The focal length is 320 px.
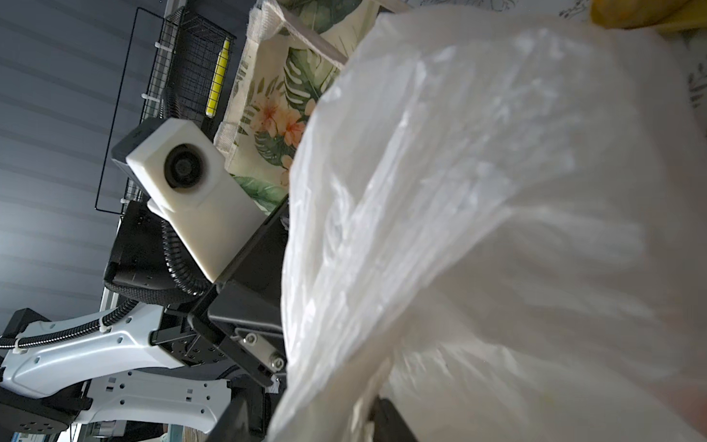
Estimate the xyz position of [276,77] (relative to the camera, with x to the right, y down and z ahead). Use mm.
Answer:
(-73, -124, 295)

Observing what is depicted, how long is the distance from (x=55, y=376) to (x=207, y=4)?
62.4 centimetres

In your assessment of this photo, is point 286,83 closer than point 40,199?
Yes

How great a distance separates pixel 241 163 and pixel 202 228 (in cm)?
14.8

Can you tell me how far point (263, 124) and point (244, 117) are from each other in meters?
0.02

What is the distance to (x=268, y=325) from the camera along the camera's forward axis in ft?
0.44

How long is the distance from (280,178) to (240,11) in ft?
1.60

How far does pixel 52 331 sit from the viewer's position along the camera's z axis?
0.30 metres

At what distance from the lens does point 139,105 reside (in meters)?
0.59

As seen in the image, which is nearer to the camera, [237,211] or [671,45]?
[237,211]

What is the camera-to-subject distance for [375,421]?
3.32 inches

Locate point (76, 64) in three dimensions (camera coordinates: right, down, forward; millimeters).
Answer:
(-501, -267, 531)

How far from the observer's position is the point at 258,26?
0.28 m

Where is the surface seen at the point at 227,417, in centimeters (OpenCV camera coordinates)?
(-3.2, 4.6, 7.6)

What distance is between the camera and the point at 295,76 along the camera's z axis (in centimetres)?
31.2

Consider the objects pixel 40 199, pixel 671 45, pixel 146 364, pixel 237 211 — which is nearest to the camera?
pixel 237 211

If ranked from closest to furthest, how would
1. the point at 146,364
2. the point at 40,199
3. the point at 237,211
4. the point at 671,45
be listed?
the point at 237,211
the point at 671,45
the point at 146,364
the point at 40,199

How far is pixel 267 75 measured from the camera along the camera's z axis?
0.29 metres

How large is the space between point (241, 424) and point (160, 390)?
1.452 feet

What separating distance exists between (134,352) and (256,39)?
29.3 centimetres

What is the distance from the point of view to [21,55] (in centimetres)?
49.5

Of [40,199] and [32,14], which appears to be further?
[40,199]

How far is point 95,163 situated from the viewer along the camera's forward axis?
58.0 cm
